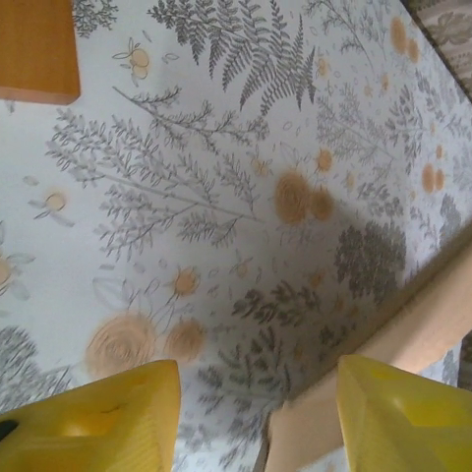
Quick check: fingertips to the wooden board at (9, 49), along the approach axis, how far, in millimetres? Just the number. 104
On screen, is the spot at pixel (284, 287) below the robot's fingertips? no
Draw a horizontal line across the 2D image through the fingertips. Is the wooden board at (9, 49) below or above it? above
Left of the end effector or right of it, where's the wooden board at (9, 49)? left
